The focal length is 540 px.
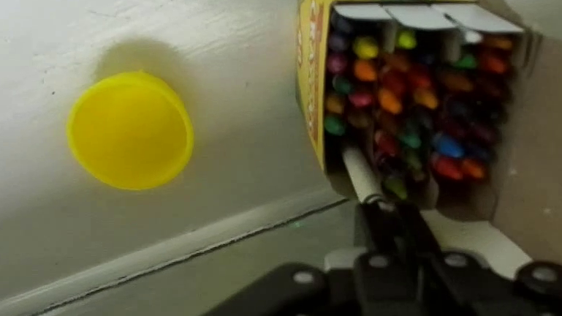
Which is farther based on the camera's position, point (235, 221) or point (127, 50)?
point (235, 221)

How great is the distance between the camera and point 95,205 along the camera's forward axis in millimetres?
323

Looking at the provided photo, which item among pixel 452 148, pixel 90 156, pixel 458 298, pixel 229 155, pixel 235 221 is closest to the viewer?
pixel 458 298

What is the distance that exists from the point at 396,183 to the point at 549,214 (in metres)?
0.058

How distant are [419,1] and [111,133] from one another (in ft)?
0.560

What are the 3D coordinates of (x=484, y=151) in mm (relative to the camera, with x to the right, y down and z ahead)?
(74, -2, 194)

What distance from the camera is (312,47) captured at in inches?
8.94

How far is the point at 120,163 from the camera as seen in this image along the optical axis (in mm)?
282

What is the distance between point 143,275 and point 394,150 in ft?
0.699

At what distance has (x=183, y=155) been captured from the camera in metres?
0.273

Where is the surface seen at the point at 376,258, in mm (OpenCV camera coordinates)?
(23, 24, 127)

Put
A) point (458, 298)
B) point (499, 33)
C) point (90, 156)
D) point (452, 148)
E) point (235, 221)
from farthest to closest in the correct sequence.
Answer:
point (235, 221)
point (90, 156)
point (452, 148)
point (499, 33)
point (458, 298)

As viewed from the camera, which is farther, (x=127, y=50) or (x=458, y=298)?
(x=127, y=50)

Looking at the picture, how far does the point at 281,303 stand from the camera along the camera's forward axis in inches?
4.31

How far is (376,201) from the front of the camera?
166mm

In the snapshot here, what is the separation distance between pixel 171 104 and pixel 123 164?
0.133 ft

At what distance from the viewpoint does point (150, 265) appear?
1.146 ft

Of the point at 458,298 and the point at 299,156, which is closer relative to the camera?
the point at 458,298

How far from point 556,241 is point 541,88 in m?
0.048

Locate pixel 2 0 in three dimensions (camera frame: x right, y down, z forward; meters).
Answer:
(-0.133, -0.075, 0.261)

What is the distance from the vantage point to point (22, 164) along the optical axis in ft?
0.999

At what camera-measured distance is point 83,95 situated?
25.3 cm

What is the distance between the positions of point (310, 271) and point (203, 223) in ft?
0.736
